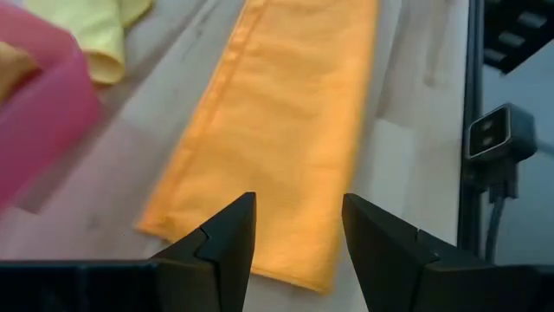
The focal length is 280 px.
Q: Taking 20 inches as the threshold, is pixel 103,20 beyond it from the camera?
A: Nope.
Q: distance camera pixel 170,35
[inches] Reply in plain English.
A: The camera is separated from pixel 170,35 by 11.6 inches.
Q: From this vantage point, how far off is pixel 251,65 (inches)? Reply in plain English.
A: From the viewpoint of this photo, pixel 251,65 is 11.6 inches away.
